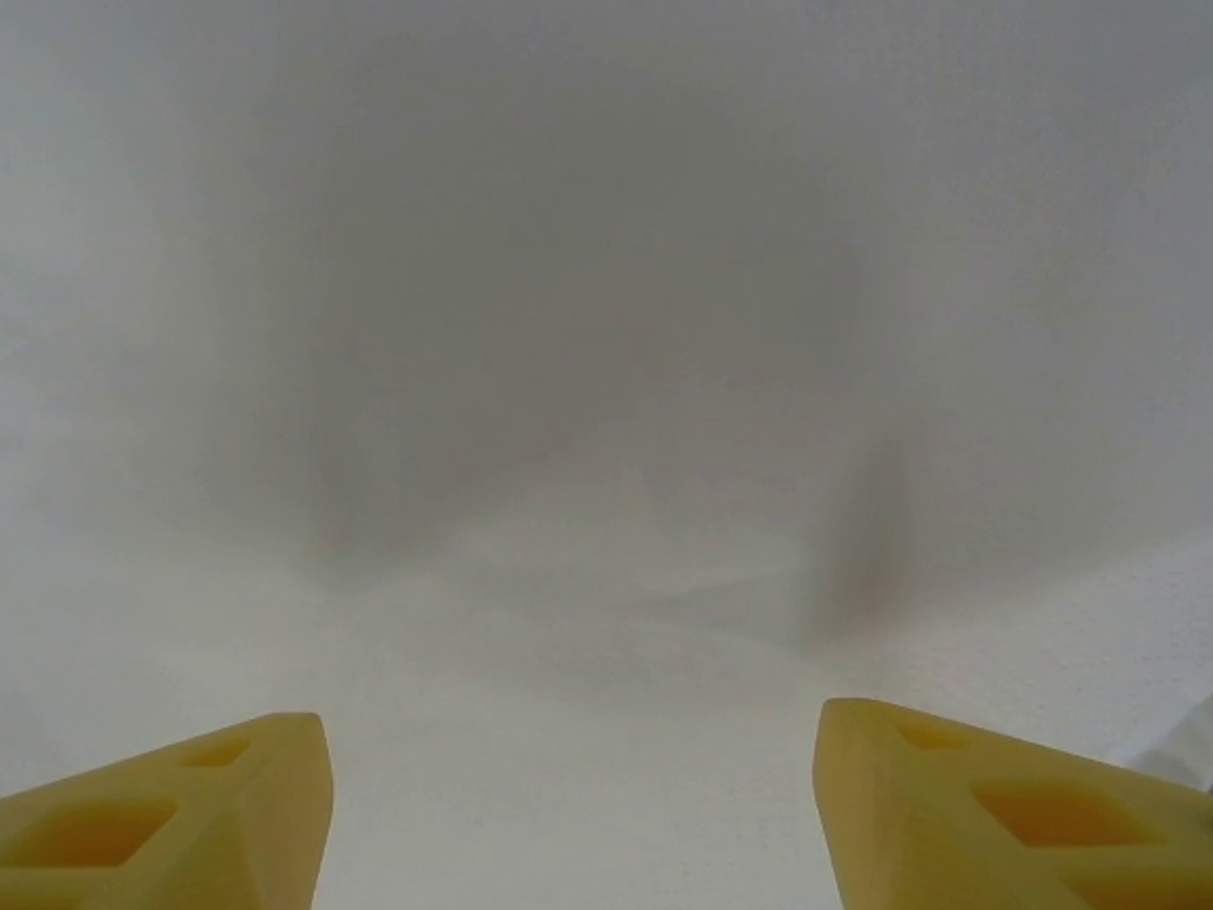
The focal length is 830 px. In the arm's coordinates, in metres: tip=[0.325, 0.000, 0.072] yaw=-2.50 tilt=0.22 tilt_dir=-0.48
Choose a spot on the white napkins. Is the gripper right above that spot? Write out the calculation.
White napkins: at (560, 346)
Where the gripper would land: (585, 656)
Offset right in the picture ≈ -0.002 m
Offset up in the picture ≈ 0.043 m
Picture right, in the arm's axes = (cos(yaw), sin(yaw)) = (cos(-2.50), sin(-2.50)) = (-0.801, -0.598)
Picture up, in the arm's axes = (-sin(yaw), cos(yaw)) = (0.598, -0.801)
Move = offset right × picture right + offset up × picture up = -0.002 × (-0.801, -0.598) + 0.043 × (0.598, -0.801) = (0.027, -0.033) m
New position = tip + move = (0.325, 0.000) + (0.027, -0.033) = (0.352, -0.033) m
Distance to move = √(0.027² + (-0.033)²) = 0.043 m
Lined up (within 0.02 m)? 0.043 ≥ 0.02, so no
